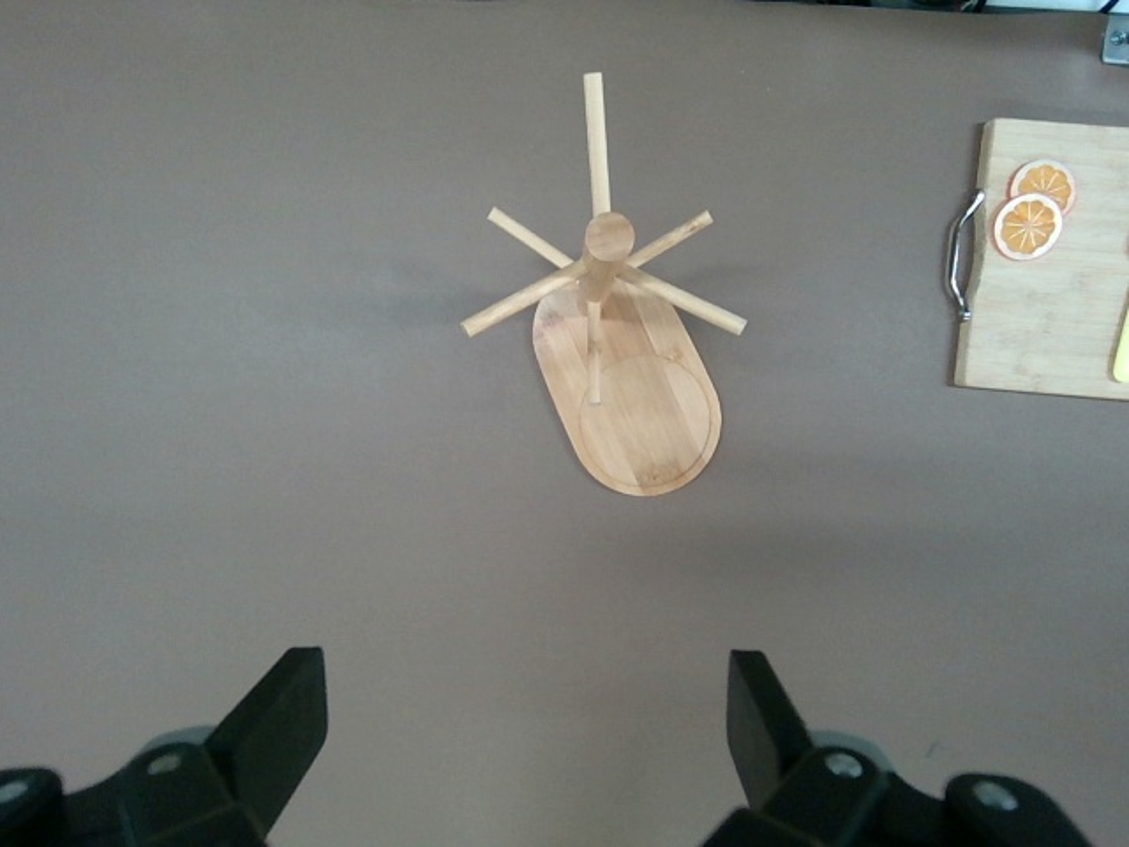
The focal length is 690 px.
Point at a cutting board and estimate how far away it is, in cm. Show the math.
Location: (1041, 334)
Edges: (1041, 391), (1061, 124)
Apparent span = √((1061 − 1041)² + (391 − 124)²) = 268 px
Actual span ≈ 23.6 cm
Distance = focal length × actual span / apparent span = 690 × 23.6 / 268 = 60.8 cm
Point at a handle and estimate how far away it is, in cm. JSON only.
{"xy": [978, 198], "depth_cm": 60.9}
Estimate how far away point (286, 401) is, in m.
0.62
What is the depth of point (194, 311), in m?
0.62
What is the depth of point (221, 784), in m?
0.11
